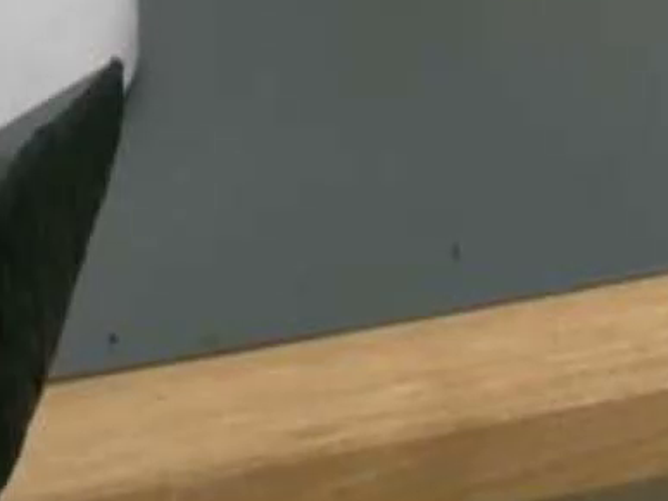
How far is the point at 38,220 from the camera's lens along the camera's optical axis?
10.4 centimetres

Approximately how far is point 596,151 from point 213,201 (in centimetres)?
12.1

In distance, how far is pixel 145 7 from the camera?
15.00 inches

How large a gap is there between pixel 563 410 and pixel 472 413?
2.1 cm

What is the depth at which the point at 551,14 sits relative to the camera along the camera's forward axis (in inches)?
13.10

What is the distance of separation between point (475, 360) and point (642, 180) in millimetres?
78

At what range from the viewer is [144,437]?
20.7 cm

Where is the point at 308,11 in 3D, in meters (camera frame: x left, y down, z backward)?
(0.011, -0.079, -0.360)

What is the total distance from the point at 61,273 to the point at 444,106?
0.197m

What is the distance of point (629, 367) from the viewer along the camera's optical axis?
202 mm

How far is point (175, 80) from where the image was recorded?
0.324 meters

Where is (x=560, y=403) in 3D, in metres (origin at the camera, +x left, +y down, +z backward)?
(-0.053, 0.026, -0.199)

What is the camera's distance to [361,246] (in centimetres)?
24.2

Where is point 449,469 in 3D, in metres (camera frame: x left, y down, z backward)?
(-0.028, 0.038, -0.204)

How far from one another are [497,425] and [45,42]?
0.159 metres

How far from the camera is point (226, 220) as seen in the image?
10.15 inches

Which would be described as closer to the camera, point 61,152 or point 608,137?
point 61,152

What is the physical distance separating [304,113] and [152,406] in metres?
0.111

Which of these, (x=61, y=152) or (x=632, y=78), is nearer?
(x=61, y=152)

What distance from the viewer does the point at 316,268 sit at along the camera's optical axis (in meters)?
0.237
